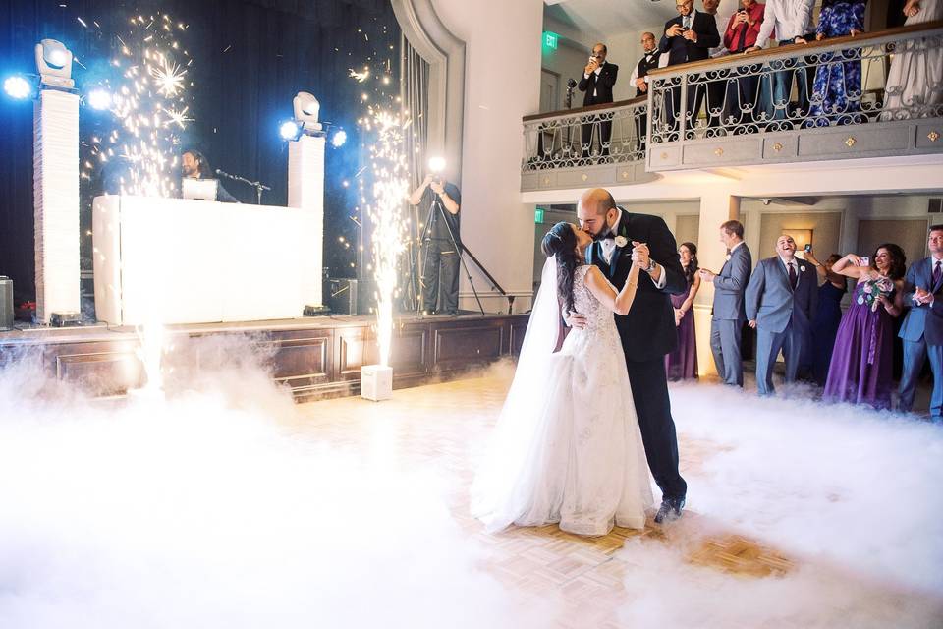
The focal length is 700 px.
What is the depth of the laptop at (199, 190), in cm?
659.4
